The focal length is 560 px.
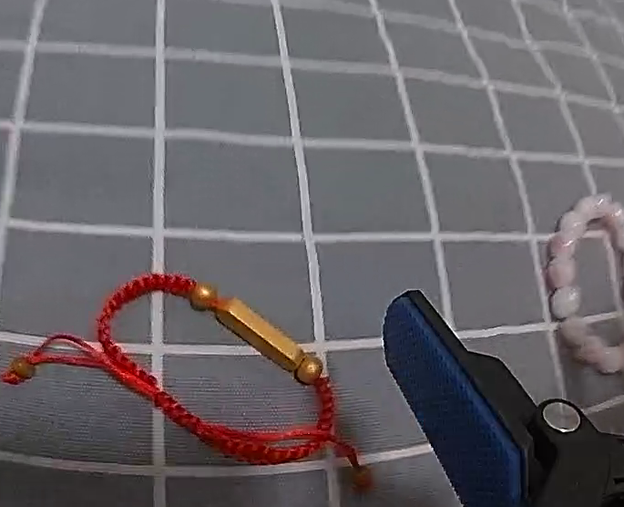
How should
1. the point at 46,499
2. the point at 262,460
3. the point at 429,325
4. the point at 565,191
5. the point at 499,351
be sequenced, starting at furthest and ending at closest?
the point at 565,191 > the point at 499,351 > the point at 262,460 > the point at 46,499 > the point at 429,325

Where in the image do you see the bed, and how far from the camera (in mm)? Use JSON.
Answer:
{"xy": [252, 7], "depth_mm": 223}

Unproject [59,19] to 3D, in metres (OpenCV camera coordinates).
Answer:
(-0.097, -0.092, 0.190)

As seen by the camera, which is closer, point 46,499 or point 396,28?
point 46,499

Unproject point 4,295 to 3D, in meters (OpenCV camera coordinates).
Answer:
(-0.090, 0.015, 0.148)

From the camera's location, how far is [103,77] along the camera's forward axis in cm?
18.6

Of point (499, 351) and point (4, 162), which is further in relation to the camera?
point (499, 351)

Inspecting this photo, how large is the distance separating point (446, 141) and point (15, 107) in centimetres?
16.8

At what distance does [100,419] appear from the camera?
0.145 m

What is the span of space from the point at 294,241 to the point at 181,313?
45 millimetres

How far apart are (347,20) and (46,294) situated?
0.173 meters

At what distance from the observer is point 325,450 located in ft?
0.528

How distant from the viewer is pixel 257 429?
0.158 metres

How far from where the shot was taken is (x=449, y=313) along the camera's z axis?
19.5cm

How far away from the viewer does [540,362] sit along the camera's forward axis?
20.0cm

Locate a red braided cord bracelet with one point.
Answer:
(215, 373)

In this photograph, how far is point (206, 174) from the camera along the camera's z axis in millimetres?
184

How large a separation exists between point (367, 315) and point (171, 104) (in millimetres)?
100

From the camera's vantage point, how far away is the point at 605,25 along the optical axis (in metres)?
0.315
